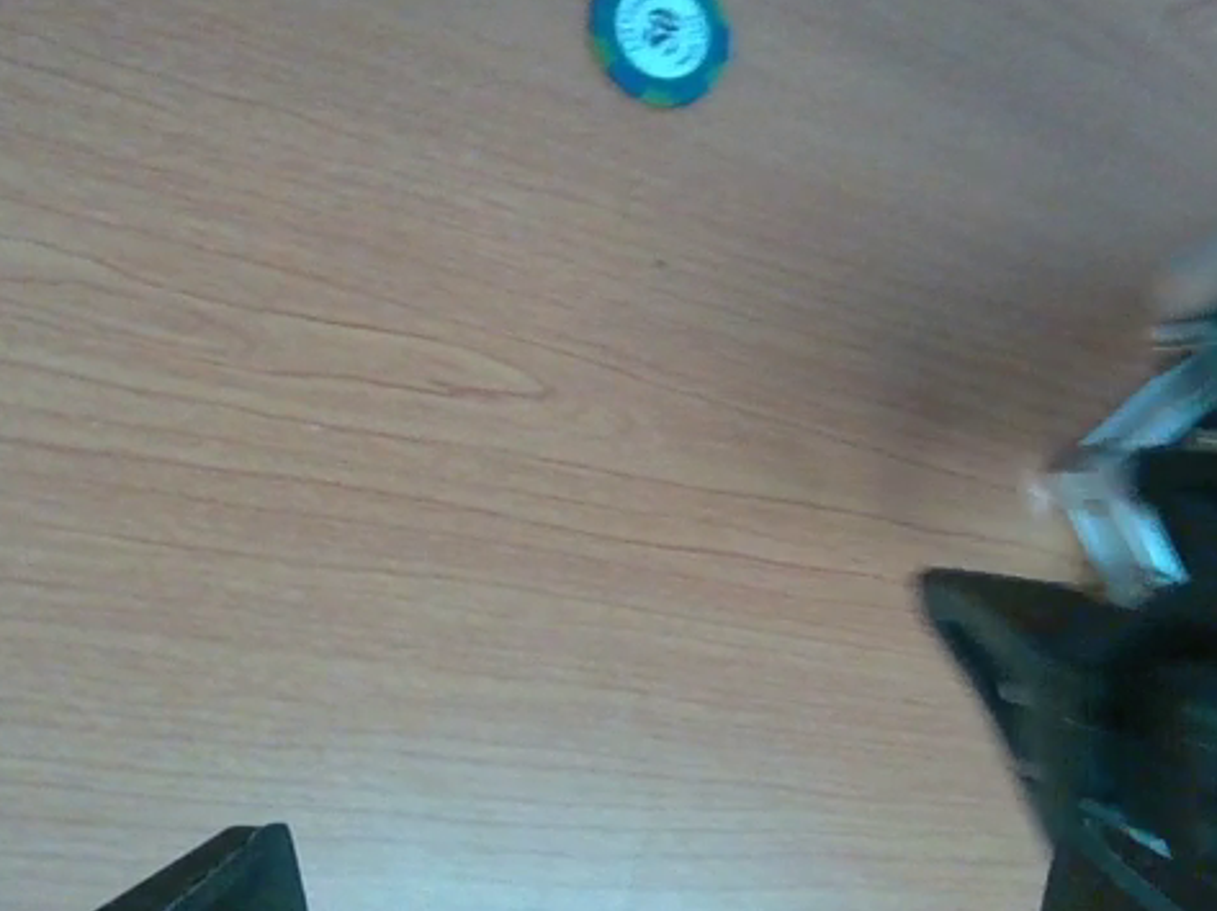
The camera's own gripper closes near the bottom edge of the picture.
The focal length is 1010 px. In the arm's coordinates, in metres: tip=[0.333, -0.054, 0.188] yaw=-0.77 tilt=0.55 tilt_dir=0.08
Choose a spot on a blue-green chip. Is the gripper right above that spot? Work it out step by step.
Blue-green chip: pixel (662, 42)
Where the gripper would land: (416, 642)
Gap right in the image ~ 0.067 m
Gap up in the image ~ 0.161 m
Image right, in the arm's axes = (cos(yaw), sin(yaw)) = (cos(-0.77), sin(-0.77)) = (0.718, -0.696)
Image up, in the arm's axes = (-sin(yaw), cos(yaw)) = (0.696, 0.718)
Move = gap right * image right + gap up * image up = 0.067 * (0.718, -0.696) + 0.161 * (0.696, 0.718) = (0.160, 0.069) m
Target = tip + move = (0.333, -0.054) + (0.160, 0.069) = (0.493, 0.015) m
Distance to move = sqrt(0.160**2 + 0.069**2) = 0.174 m
Lined up (within 0.02 m)? 0.174 >= 0.02, so no
